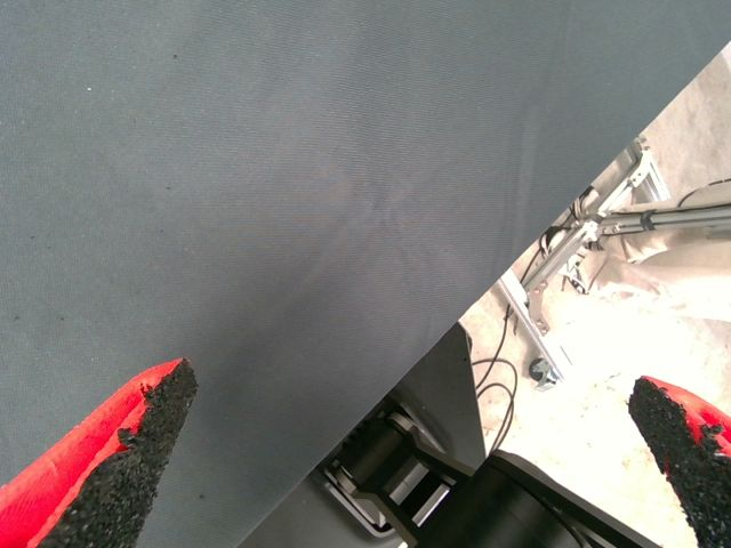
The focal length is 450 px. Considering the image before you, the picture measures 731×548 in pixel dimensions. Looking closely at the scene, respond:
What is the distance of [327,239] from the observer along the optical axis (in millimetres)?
198

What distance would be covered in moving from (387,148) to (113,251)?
12.3cm

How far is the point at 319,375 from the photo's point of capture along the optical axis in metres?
0.198

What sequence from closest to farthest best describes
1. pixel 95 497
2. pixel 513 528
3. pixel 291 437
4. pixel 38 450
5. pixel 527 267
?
pixel 95 497, pixel 38 450, pixel 291 437, pixel 513 528, pixel 527 267

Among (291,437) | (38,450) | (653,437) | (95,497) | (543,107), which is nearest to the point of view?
(95,497)

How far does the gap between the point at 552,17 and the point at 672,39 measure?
105 millimetres

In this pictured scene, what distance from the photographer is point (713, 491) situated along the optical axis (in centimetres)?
7.4

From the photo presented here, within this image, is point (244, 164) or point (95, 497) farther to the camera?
point (244, 164)

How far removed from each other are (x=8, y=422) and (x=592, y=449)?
1566mm

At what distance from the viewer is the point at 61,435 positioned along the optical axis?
15.8 cm

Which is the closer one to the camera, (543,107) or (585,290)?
(543,107)

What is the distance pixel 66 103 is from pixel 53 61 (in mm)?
15

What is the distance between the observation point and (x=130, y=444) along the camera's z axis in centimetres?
7.3

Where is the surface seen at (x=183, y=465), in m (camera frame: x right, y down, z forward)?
(-0.076, 0.075, 0.176)

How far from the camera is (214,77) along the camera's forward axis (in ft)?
0.576

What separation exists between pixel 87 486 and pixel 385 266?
0.519 feet

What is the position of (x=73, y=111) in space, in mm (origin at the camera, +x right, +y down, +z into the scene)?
(-107, -60, 157)

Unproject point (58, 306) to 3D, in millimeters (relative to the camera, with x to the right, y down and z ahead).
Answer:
(-112, 10, 157)

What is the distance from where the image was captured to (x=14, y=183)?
0.495 ft

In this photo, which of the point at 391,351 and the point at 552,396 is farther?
the point at 552,396

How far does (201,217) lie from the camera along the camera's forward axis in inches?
6.91

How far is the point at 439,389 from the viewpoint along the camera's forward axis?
871mm

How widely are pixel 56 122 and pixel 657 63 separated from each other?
0.333 meters
